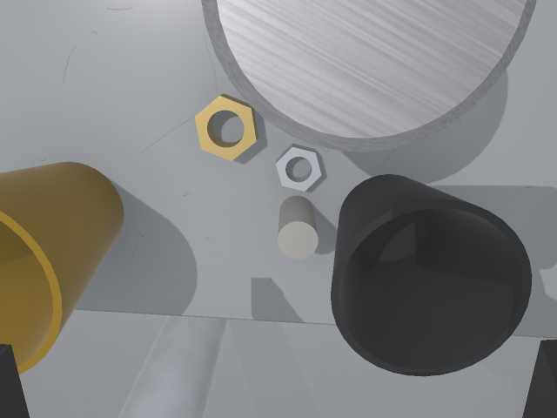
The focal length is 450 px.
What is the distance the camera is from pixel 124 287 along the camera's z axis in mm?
242

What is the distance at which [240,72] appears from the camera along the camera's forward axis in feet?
0.33

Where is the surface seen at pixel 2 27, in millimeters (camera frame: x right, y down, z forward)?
(-125, -82, 202)

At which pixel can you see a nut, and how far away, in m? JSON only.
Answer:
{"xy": [298, 180], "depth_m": 0.213}

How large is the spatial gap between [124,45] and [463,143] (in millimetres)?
164

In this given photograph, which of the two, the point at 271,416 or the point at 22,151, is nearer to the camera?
the point at 22,151

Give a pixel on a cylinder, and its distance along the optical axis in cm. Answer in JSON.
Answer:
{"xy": [297, 228], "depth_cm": 18.8}

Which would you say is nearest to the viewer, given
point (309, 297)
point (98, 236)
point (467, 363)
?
point (467, 363)

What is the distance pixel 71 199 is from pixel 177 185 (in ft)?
0.19

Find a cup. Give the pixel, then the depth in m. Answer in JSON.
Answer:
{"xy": [425, 278], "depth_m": 0.207}

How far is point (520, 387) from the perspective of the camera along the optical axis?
1.06 meters

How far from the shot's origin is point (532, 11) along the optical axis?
98 mm

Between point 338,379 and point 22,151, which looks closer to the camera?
point 22,151

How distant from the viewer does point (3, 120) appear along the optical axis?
21.6cm

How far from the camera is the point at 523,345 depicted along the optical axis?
1026 mm

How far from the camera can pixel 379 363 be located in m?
0.16

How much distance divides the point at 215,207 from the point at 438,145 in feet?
0.37

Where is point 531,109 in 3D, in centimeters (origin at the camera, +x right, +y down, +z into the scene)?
(11.7, -4.6, 20.7)

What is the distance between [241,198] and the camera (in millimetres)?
225

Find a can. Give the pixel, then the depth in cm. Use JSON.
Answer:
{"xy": [365, 63], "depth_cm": 9.9}

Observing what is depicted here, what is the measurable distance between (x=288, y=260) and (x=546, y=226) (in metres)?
0.13
